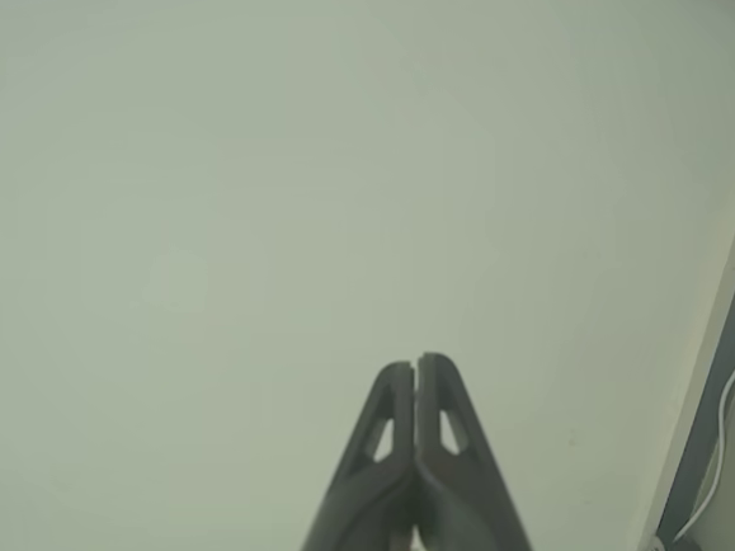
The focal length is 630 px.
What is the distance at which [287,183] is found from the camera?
26.47 inches

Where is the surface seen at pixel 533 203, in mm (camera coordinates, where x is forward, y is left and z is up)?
(695, -185, 80)

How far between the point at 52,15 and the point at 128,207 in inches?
7.33

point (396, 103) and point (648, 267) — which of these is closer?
point (396, 103)

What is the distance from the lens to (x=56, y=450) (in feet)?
2.617

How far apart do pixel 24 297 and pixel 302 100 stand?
0.379 m

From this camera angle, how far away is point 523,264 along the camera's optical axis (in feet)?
2.374

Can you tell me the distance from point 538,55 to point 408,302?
30.1 cm

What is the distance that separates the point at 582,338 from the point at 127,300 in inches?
21.41

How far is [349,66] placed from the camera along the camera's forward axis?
62.9 cm

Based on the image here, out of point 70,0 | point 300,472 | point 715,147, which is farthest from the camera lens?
point 300,472

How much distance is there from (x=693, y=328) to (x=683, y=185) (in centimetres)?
19.5

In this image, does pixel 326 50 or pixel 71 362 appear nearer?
pixel 326 50

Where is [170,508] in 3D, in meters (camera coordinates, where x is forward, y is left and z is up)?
(0.843, 0.268, -0.316)

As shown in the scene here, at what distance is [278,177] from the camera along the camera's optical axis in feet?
2.197

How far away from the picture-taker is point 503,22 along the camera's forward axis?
61.9cm

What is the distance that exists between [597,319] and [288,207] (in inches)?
15.65

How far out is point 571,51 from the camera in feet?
2.078

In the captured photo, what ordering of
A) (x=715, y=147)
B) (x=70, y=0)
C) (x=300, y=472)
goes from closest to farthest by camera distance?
(x=70, y=0) → (x=715, y=147) → (x=300, y=472)

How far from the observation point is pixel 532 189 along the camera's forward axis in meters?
0.689

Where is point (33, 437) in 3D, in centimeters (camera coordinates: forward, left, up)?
(78.8, 41.6, -20.2)

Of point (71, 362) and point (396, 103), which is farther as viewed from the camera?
point (71, 362)

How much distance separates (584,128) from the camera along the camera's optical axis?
66.4cm
